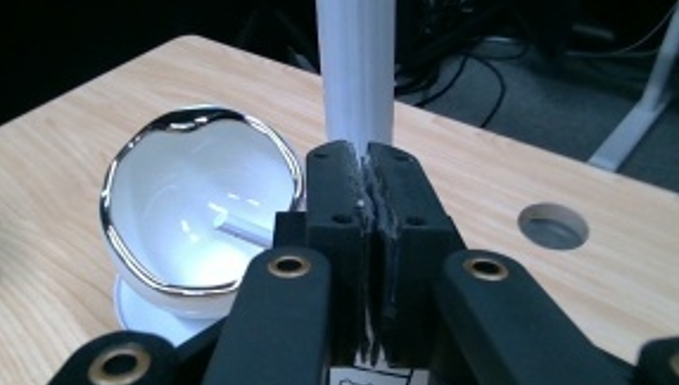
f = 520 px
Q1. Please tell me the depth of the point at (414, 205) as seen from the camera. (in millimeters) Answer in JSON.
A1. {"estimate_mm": 86}

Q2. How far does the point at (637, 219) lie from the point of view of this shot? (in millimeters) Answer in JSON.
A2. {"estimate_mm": 396}

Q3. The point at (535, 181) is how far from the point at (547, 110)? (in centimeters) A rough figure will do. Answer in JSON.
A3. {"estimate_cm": 129}

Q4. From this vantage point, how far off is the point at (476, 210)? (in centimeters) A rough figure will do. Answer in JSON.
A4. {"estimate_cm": 41}

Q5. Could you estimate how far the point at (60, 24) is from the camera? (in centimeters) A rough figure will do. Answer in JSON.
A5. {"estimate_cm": 119}

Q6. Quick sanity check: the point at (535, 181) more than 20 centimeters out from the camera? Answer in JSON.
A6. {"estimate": true}

